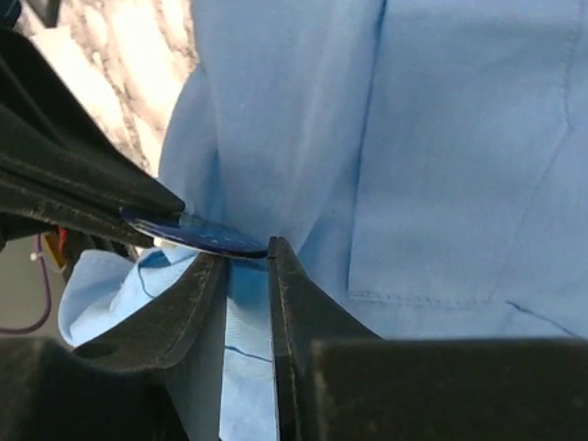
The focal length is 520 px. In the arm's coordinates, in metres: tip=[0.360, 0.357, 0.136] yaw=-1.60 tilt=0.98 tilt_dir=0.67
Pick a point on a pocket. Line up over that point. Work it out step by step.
Pocket: pixel (467, 119)
Where the gripper would land: (255, 246)
Error right in the picture ≈ 0.024 m
Error up in the picture ≈ 0.034 m
Picture right, in the arm's axes = (cos(yaw), sin(yaw)) = (cos(-1.60), sin(-1.60)) = (-0.029, -1.000)
Picture up, in the arm's axes = (-sin(yaw), cos(yaw)) = (1.000, -0.029)
Move = error right * picture right + error up * picture up = 0.024 * (-0.029, -1.000) + 0.034 * (1.000, -0.029) = (0.033, -0.025) m
New position = tip + move = (0.360, 0.357) + (0.033, -0.025) = (0.393, 0.332) m
Length of the move = sqrt(0.033^2 + (-0.025)^2) = 0.041 m
Lined up already (within 0.02 m)? 0.041 >= 0.02, so no
